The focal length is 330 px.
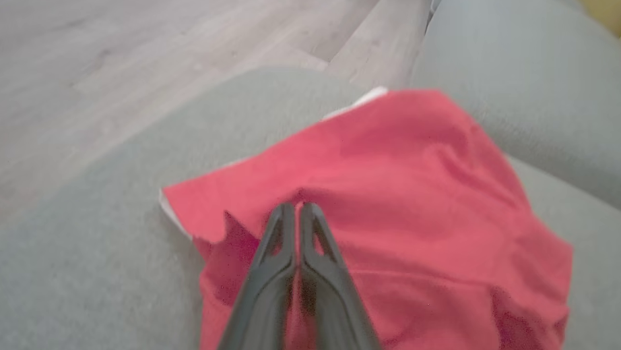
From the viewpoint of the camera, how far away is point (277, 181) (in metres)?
0.180

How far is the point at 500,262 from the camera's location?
0.428 ft

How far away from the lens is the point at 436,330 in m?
0.111

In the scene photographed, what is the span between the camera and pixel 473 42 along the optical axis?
2.026 ft

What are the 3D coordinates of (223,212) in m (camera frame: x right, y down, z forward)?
(-0.040, 0.017, 0.150)

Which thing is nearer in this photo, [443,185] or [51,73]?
[443,185]

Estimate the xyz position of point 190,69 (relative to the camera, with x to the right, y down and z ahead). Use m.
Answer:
(-0.325, -0.287, 0.886)

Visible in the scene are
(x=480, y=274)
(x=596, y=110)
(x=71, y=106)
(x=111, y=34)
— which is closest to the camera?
(x=480, y=274)

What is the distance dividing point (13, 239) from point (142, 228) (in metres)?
0.061

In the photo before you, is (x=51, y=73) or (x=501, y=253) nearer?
(x=501, y=253)

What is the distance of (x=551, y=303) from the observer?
130 millimetres

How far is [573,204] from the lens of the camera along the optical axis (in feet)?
0.878

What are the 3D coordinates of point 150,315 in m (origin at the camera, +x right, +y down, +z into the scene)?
(-0.067, 0.059, 0.132)

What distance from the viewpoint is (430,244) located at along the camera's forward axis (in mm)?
140

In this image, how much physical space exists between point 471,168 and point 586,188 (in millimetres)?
363

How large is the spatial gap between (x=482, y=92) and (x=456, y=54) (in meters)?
0.167

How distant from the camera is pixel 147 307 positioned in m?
0.134

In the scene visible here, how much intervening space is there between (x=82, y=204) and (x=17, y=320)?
0.063 m

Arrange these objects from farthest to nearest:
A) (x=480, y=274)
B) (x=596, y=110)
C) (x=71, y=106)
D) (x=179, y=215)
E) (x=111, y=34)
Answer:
(x=111, y=34), (x=71, y=106), (x=596, y=110), (x=179, y=215), (x=480, y=274)

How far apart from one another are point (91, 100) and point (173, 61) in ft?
0.841

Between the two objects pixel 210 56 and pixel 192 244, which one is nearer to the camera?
pixel 192 244

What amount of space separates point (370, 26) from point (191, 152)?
145.6 centimetres

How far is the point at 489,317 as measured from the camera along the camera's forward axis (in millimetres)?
110
